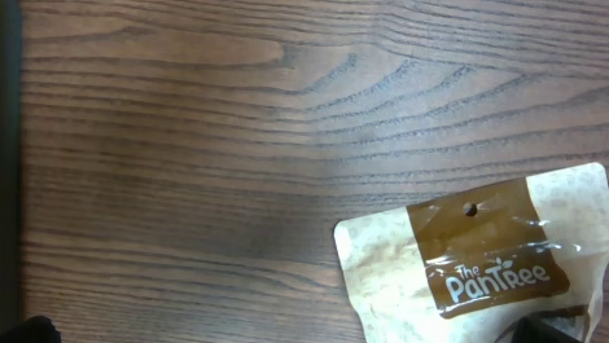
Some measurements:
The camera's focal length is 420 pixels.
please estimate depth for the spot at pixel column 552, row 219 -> 0.254 metres
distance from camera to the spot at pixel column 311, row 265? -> 0.250 metres
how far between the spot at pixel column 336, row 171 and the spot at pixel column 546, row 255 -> 0.136 metres
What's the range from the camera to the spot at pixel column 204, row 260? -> 0.245 metres
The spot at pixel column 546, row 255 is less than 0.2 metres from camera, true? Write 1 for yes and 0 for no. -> 0
